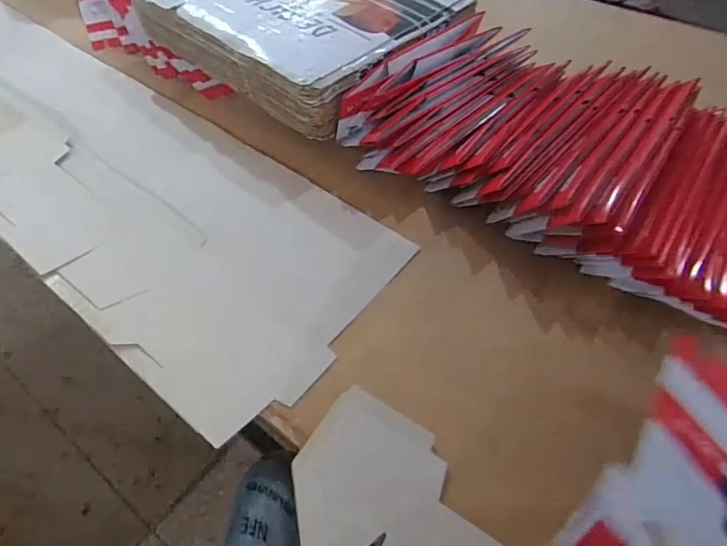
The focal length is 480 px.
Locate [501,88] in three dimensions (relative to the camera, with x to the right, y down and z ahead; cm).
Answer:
(22.4, -30.0, 79.3)

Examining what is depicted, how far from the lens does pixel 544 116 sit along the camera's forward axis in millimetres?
736

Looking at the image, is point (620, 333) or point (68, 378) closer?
point (620, 333)

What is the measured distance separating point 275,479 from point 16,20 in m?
1.179

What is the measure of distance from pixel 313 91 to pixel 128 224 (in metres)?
0.333

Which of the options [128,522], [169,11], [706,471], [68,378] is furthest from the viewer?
[68,378]

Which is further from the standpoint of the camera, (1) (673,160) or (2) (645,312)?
(1) (673,160)

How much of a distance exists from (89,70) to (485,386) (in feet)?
3.108

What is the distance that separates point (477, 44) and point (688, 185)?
40.8cm

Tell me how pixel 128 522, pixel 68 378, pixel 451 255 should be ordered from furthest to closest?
pixel 68 378, pixel 128 522, pixel 451 255

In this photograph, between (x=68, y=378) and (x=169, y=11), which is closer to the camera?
(x=169, y=11)

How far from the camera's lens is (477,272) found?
668 millimetres

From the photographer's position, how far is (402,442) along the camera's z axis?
20.17 inches

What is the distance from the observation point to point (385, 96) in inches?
29.21

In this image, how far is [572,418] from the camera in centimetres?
54.7

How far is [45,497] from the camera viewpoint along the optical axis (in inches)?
43.21

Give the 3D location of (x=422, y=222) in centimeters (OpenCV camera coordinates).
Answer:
(8.8, -7.6, 72.5)

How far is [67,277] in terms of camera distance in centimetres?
62.0

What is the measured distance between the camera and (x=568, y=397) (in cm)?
56.4

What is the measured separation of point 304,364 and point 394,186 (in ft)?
1.103

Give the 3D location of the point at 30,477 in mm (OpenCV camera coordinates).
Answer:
(-810, 495, 1125)

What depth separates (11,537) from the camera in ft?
3.406

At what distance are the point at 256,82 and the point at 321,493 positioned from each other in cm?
62.2
